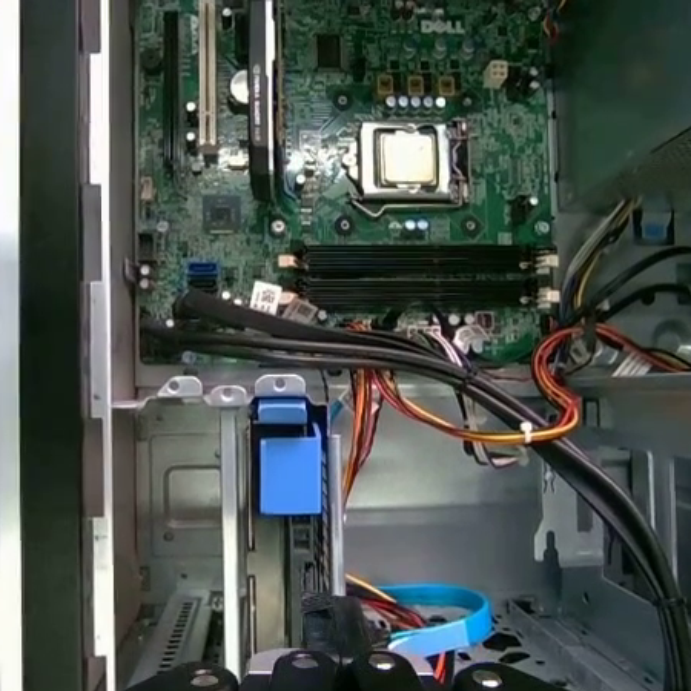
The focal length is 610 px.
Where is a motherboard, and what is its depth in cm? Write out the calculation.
Position in the image: (344, 168)
Opposite edges: (135, 181), (548, 181)
Apparent size = 548 − 135 = 413 px
Real size ≈ 24.4 cm
Distance from the camera = focal length × real size ÷ apparent size = 610 × 24.4 ÷ 413 = 36.0 cm
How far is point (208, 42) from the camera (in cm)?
34.1
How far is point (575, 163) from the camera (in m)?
0.353
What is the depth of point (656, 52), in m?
0.276
